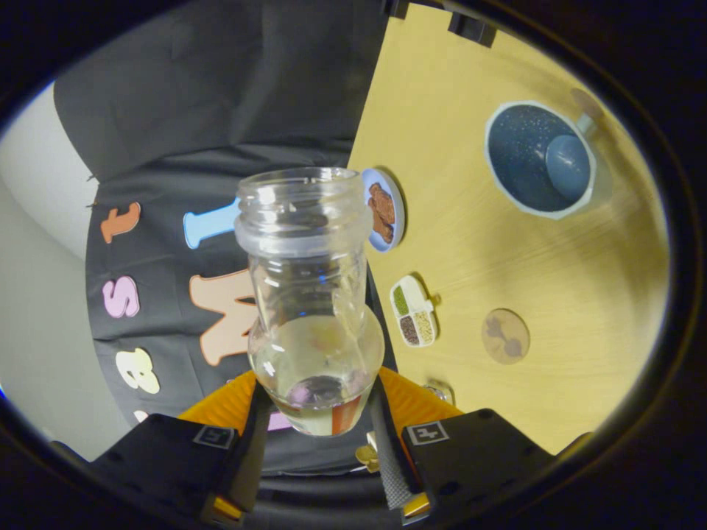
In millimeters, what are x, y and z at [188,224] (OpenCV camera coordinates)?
(-668, -200, 815)

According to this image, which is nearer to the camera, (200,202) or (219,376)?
(219,376)

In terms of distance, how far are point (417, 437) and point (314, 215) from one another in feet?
0.305

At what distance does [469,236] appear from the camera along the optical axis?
11.76 inches

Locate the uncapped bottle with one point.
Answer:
(312, 294)

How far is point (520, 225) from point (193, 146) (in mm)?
1294

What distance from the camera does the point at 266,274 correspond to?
0.074 m

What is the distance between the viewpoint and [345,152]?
1.036 metres

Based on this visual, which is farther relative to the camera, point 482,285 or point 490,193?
point 482,285

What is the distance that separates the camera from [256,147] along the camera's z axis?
0.964 meters

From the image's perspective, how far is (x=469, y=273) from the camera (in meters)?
0.312

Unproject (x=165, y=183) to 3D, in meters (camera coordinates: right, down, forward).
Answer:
(-0.908, -0.484, 0.861)

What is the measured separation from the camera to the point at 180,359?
2.111ft

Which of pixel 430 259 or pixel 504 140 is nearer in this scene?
pixel 504 140

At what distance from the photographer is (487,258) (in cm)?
27.2

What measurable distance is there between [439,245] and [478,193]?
13.0cm

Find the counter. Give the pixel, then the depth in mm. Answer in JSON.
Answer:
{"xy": [509, 249], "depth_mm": 233}

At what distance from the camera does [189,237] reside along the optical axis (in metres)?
0.797

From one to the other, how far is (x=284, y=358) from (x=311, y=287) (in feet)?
0.124
